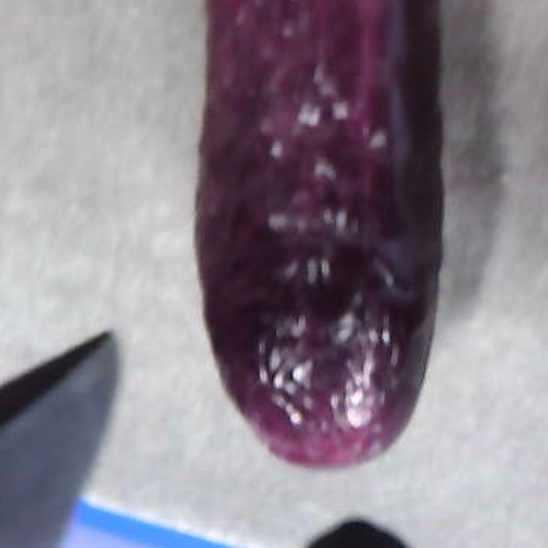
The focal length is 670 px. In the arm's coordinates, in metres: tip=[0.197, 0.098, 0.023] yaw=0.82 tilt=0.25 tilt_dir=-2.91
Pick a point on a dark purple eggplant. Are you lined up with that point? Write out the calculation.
Dark purple eggplant: at (321, 188)
Where the gripper would land: (347, 347)
Error right in the image ≈ -0.002 m
Error up in the image ≈ 0.035 m
Image right, in the arm's axes = (cos(yaw), sin(yaw)) = (cos(0.82), sin(0.82)) = (0.682, 0.731)
Image up, in the arm's axes = (-sin(yaw), cos(yaw)) = (-0.731, 0.682)
Move = error right × image right + error up × image up = -0.002 × (0.682, 0.731) + 0.035 × (-0.731, 0.682) = (-0.027, 0.022) m
New position = tip + move = (0.197, 0.098) + (-0.027, 0.022) = (0.170, 0.120) m
Length of the move = √((-0.027)² + 0.022²) = 0.035 m
Lined up (within 0.02 m)? 0.035 ≥ 0.02, so no
